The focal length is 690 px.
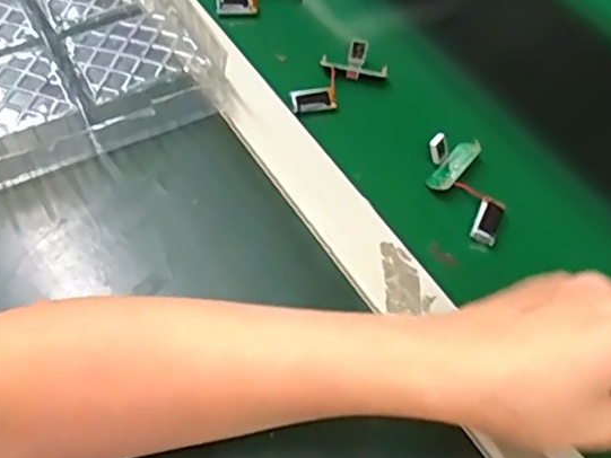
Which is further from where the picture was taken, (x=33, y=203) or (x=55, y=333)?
(x=33, y=203)

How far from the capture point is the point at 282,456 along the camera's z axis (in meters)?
0.336

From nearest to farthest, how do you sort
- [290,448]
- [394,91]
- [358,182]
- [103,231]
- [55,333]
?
[55,333] < [290,448] < [103,231] < [358,182] < [394,91]

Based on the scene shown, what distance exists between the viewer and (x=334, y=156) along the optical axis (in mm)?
451

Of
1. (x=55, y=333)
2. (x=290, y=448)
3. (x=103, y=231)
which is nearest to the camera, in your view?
(x=55, y=333)

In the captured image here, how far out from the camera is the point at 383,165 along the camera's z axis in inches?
17.79

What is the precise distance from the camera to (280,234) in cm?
39.6

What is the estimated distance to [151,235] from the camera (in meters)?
0.402

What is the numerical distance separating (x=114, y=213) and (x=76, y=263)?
40 mm

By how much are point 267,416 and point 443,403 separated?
7.2cm

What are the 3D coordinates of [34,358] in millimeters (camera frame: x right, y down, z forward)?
(-104, 49, 258)

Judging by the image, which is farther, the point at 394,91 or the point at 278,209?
the point at 394,91

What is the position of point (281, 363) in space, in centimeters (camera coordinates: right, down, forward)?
(-1.0, 5.4, 27.8)

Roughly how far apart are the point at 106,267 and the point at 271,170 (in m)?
0.113

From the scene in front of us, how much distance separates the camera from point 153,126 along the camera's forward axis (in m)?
0.436

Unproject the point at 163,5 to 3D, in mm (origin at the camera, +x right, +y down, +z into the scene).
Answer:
(-96, -150, 456)

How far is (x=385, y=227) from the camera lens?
16.42 inches

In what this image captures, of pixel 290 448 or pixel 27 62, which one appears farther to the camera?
pixel 27 62

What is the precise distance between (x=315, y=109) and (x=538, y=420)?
260mm

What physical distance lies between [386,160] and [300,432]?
0.192m

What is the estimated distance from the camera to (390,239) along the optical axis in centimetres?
41.3

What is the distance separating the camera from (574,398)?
0.918 feet

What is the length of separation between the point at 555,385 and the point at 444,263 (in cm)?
14.7
